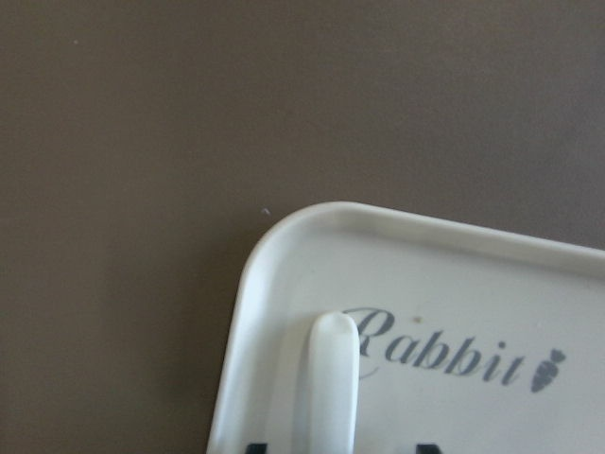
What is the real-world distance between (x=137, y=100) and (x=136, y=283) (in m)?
0.069

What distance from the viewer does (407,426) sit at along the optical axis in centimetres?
15.8

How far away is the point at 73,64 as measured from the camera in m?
0.167

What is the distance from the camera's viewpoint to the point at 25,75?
168 millimetres

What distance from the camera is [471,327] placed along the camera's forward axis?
0.157 metres

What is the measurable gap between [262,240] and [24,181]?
0.098 m

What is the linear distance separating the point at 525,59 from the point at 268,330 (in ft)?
0.442

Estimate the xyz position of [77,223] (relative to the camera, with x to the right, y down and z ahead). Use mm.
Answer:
(-86, -1, 167)

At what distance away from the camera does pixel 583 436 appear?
15.5 centimetres

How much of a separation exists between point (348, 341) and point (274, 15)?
0.122 m

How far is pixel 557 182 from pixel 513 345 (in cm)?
6.1

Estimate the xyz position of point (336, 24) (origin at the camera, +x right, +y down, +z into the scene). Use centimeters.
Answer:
(1.2, -7.4, 16.1)

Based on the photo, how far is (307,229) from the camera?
153mm

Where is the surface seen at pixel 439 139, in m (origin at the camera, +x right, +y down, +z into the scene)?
(0.049, -0.031, 0.159)

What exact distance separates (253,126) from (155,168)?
41 mm

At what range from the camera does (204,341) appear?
16.5cm

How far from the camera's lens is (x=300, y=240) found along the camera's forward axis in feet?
0.507

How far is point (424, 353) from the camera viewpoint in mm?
158
